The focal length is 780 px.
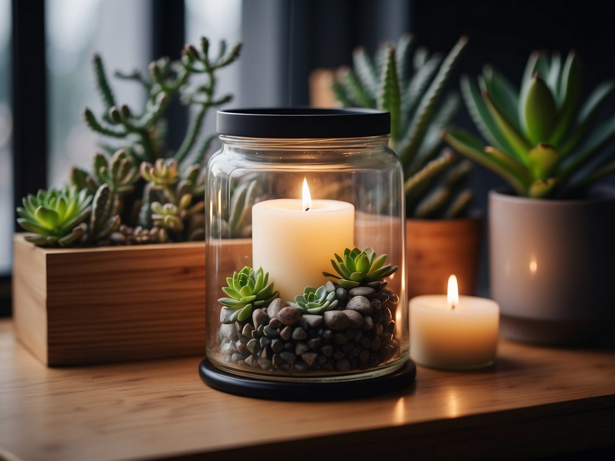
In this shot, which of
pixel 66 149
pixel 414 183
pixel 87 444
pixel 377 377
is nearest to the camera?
pixel 87 444

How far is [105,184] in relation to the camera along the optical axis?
825 millimetres

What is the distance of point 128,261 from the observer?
821mm

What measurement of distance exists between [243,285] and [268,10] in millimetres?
678

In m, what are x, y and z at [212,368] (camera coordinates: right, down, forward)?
(-0.09, 0.14, 0.76)

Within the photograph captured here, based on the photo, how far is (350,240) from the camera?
76 cm

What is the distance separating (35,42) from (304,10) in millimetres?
444

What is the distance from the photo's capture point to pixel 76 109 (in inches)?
47.5

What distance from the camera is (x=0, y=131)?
1.36 metres

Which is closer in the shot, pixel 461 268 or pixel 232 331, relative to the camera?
pixel 232 331

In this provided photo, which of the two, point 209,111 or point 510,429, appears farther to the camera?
point 209,111

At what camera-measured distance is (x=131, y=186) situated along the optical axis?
2.90ft

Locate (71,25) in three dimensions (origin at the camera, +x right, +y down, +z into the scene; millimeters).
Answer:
(-349, -304, 1147)

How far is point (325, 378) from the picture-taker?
0.72 m

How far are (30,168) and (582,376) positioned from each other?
734 millimetres

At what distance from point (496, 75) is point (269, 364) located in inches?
19.8

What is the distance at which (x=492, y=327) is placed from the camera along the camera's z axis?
83 cm

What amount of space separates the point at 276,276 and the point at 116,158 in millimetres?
248

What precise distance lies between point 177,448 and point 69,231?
331 millimetres

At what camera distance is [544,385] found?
774 mm

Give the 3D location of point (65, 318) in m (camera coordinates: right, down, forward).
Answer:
(-0.25, 0.09, 0.81)

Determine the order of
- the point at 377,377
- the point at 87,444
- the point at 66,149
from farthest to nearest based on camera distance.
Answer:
the point at 66,149 → the point at 377,377 → the point at 87,444

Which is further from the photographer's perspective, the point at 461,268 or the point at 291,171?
the point at 461,268
